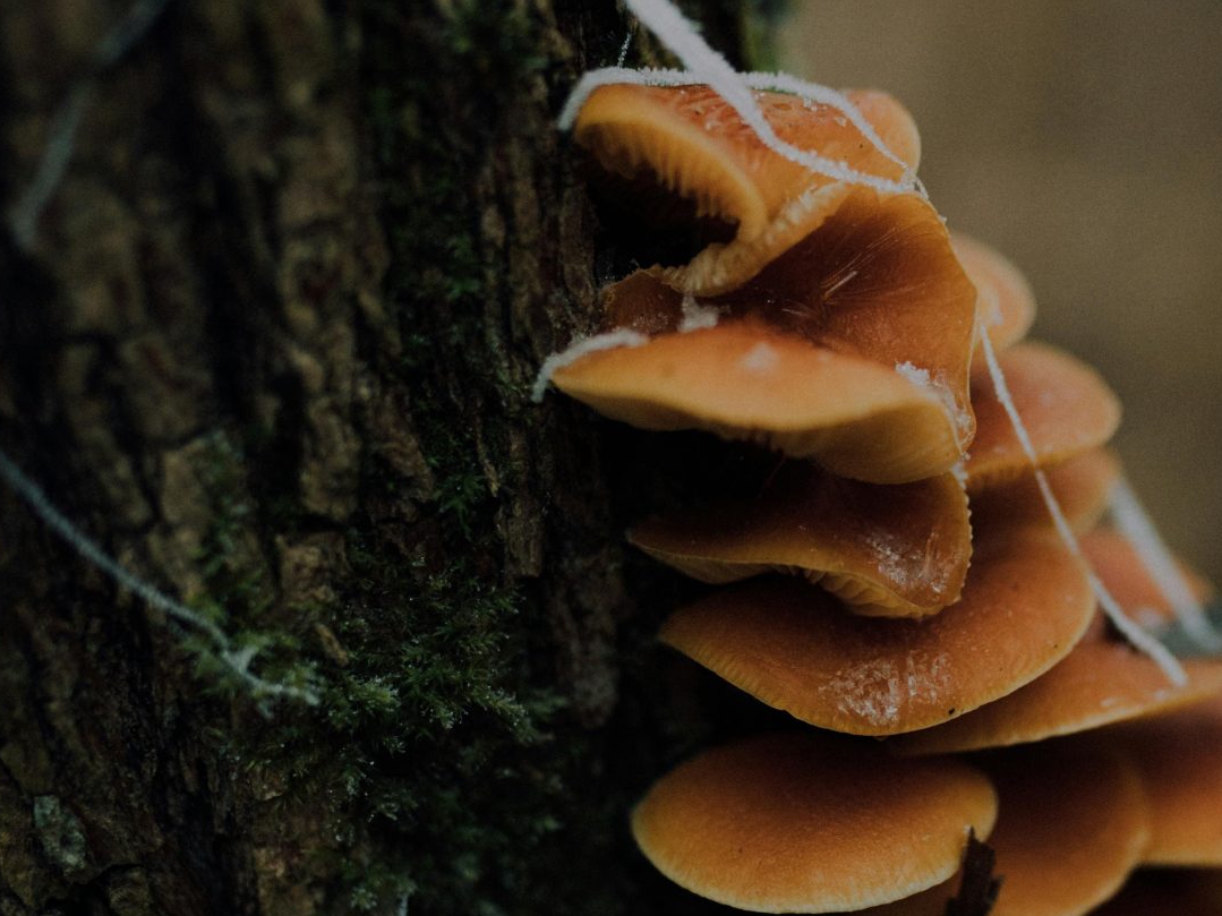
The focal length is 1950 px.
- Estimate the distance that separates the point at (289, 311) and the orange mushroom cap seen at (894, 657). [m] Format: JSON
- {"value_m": 0.060}
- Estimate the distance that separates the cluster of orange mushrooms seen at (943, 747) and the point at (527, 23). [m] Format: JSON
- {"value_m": 0.075}
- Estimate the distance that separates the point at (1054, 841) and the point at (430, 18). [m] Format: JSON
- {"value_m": 0.097}
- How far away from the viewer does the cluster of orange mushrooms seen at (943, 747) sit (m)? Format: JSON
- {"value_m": 0.184}
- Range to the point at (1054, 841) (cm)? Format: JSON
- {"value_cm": 19.3}
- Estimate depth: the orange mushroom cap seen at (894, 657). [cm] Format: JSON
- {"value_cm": 17.6}
